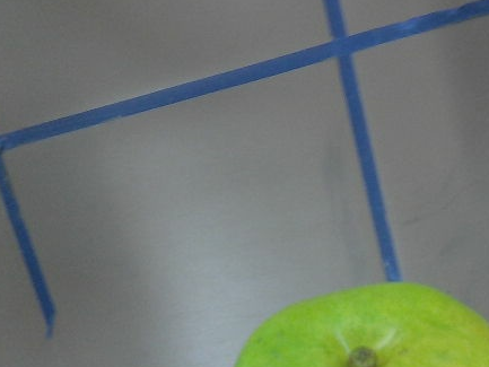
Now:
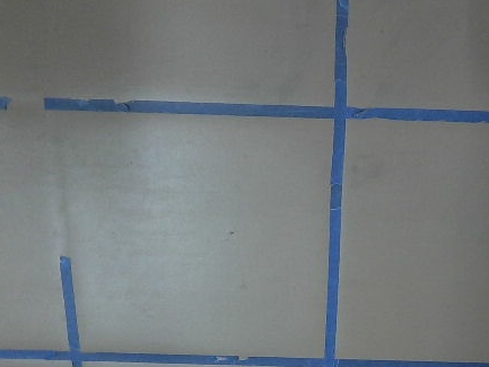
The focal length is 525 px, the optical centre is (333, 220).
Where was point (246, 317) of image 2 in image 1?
out of view
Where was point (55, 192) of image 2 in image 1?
out of view
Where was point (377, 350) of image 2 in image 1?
out of view
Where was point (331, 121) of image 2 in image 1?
out of view
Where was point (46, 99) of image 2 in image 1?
out of view
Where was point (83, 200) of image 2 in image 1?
out of view
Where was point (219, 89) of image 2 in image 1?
out of view
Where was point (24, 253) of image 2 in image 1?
out of view
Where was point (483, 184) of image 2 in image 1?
out of view
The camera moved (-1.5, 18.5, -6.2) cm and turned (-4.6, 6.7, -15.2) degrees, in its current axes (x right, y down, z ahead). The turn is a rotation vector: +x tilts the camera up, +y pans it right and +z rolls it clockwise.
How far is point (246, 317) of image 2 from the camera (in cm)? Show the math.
Match in image 1: out of view, so can't triangulate
Depth: about 49.4 cm
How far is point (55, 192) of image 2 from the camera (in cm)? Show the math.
Match in image 1: out of view, so can't triangulate
Depth: about 46.0 cm
